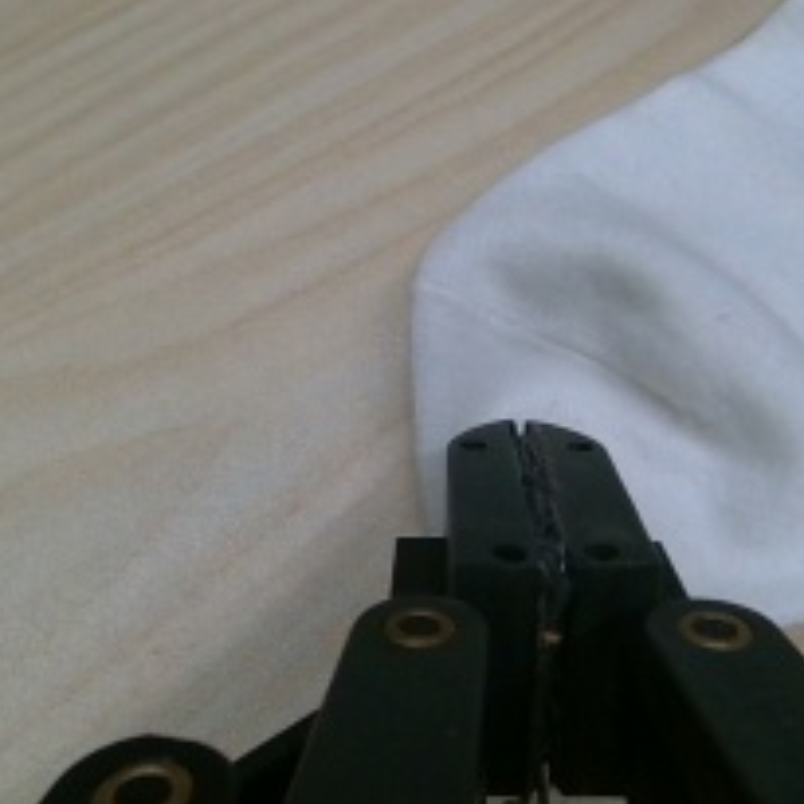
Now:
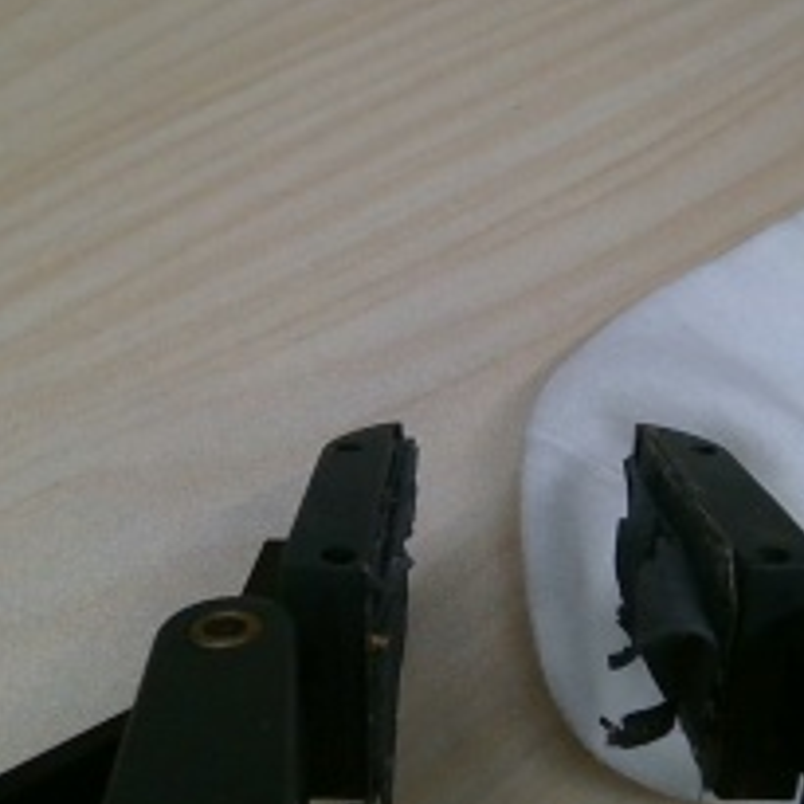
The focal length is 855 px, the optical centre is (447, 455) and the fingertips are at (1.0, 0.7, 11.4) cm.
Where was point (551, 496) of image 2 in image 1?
[439, 346]
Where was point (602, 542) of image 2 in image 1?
[493, 390]
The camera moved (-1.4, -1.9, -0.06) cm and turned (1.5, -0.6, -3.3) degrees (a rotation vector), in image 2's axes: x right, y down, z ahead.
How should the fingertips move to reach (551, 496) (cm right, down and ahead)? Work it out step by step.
In image 1: (439, 346)
Lens distortion: small
With the camera's turn undone = (439, 346) rotated by (-1.5, 0.6, 3.3) degrees = (454, 369)
Shift in y = 369 − 496 = -127 px
Pixels from centre = 369 − 455 = -86 px
Depth = (focal length × move down − pixels from centre × move ahead) / shift = (855 × (-1.9) − (-86) × (-0.06)) / (-127) = (-1624.5 − 5.16) / (-127) = -1629.66 / (-127) = 12.8 cm
Right of the camera = (x − centre x) × depth / focal length = (551 − 447) × 12.8 / 855 = 1.6 cm
Down from the camera = (y − centre y) × depth / focal length = (496 − 455) × 12.8 / 855 = 0.6 cm
Offset = (right, down, depth) − fingertips = (1.6, 0.6, 12.8) − (1.0, 0.7, 11.4) = (0.6, -0.1, 1.4) cm
Between the fingers? maybe
